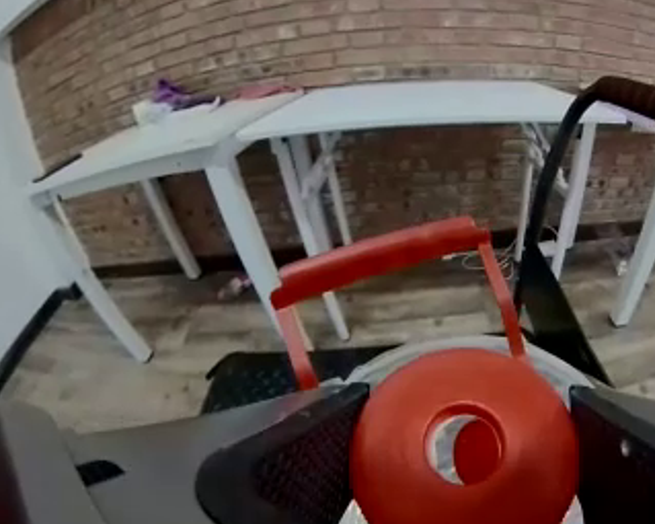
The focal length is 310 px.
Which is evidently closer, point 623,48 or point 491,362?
point 491,362

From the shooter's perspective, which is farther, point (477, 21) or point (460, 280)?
point (460, 280)

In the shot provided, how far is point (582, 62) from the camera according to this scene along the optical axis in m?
0.718

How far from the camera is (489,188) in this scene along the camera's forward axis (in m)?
1.113

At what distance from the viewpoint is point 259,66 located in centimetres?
106.5

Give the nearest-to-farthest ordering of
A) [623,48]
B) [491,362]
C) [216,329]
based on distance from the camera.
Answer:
[491,362]
[623,48]
[216,329]

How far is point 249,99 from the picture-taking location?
1.031 metres

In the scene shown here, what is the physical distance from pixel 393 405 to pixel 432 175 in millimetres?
1196

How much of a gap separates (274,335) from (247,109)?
786 mm

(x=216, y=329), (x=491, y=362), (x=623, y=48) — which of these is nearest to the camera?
(x=491, y=362)

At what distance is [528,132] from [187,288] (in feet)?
5.456

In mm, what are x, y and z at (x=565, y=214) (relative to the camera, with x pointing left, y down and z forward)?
(-620, -126, 649)

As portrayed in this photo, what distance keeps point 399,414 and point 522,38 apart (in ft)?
3.963

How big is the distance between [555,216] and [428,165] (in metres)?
0.638

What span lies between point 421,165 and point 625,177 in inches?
37.21

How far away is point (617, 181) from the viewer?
916 millimetres

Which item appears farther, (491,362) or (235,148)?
(235,148)

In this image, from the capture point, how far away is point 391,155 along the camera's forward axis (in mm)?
1142

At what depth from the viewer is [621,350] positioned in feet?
2.220

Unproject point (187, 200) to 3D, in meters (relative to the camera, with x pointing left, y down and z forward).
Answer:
(0.650, -0.266, 1.496)

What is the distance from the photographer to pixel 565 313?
34.6 cm

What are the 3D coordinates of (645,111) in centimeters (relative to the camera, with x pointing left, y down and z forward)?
(-31.3, -16.3, 18.2)

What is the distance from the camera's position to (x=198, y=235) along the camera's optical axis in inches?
63.22
